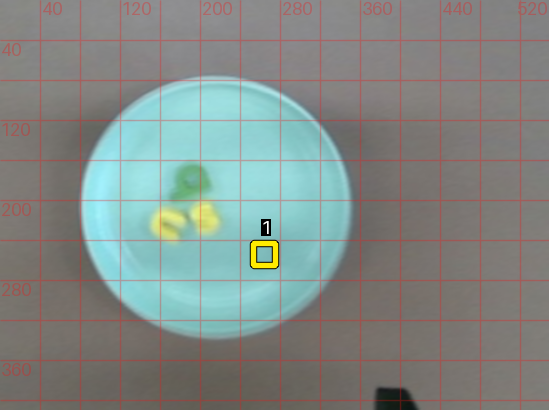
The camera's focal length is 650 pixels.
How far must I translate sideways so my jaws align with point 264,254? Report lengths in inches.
1.5 right
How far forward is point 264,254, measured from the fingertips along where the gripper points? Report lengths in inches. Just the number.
13.6
